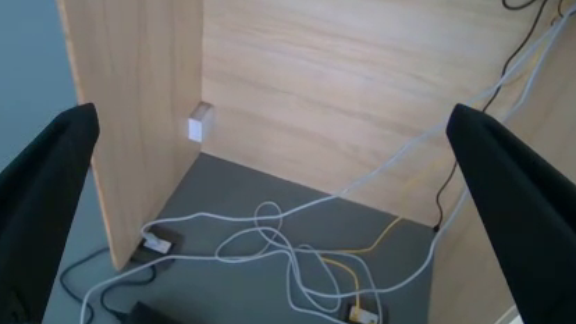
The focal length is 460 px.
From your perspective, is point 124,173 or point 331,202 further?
point 331,202

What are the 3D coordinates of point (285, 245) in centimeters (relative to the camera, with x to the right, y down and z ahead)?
(-1.1, 23.1, 129.0)

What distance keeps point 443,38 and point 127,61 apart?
2.221 ft

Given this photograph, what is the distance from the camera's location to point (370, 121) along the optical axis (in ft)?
3.986

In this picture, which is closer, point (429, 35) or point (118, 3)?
point (118, 3)

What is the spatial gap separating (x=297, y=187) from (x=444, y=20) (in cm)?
64.3

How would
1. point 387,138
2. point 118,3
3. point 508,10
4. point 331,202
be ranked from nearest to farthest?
point 118,3, point 508,10, point 387,138, point 331,202

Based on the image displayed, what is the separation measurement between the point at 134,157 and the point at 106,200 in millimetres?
116

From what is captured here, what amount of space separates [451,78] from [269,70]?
0.440 metres

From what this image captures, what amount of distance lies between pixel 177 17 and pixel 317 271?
75.0 centimetres

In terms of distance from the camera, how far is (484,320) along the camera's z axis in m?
0.908

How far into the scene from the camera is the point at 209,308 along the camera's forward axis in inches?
45.82

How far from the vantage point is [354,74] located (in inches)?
44.69

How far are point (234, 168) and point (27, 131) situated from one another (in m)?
0.763

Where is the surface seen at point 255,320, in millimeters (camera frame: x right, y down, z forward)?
(-86, 396, 1161)

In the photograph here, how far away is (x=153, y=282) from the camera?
1.182m

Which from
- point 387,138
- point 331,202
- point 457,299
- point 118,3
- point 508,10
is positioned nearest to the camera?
point 118,3

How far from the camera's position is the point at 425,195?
52.56 inches

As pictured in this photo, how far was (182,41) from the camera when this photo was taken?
1.042 meters

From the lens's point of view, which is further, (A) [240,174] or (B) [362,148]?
(A) [240,174]

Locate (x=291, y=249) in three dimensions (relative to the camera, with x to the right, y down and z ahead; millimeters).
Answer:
(5, 241, 1283)

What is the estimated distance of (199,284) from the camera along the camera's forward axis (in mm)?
1197

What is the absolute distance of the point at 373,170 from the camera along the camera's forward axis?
1.321 m
